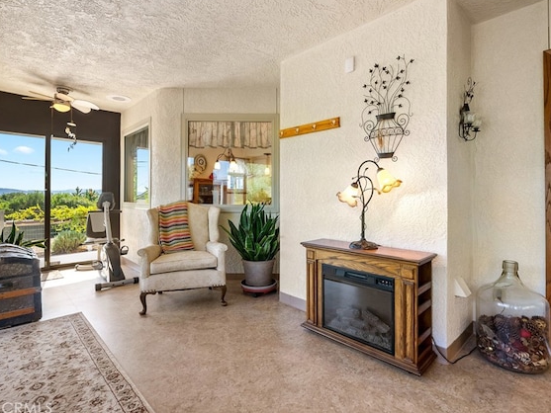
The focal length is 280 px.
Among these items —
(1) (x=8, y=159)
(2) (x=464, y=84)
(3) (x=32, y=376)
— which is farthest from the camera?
(1) (x=8, y=159)

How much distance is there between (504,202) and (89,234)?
5.04 m

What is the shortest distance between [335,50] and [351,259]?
1.90m

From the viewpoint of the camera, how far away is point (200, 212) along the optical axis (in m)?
3.54

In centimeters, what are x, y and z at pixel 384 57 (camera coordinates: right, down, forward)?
(88, -120, 228)

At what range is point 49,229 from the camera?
4394 millimetres

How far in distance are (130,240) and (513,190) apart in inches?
194

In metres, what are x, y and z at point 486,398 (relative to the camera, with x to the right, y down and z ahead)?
(1.20, 1.10, 1.60)

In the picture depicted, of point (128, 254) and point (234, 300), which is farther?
point (128, 254)

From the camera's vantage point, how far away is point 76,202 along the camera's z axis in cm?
469

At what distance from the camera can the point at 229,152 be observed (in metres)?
4.06

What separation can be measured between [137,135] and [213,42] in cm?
254

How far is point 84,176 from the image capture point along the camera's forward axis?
4.73 metres

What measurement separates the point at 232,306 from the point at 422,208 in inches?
81.3

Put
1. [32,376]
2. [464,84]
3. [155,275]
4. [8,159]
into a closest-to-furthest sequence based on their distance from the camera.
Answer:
[32,376] < [464,84] < [155,275] < [8,159]

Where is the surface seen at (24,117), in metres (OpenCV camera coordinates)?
(-3.60, -1.28, 4.13)

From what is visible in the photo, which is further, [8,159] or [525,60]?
[8,159]

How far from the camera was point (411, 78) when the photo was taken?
83.5 inches

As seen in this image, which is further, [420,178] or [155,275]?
[155,275]

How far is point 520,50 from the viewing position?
6.88ft

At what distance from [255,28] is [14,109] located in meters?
3.85

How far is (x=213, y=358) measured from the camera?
2037 millimetres

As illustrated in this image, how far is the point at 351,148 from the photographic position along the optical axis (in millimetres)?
2506
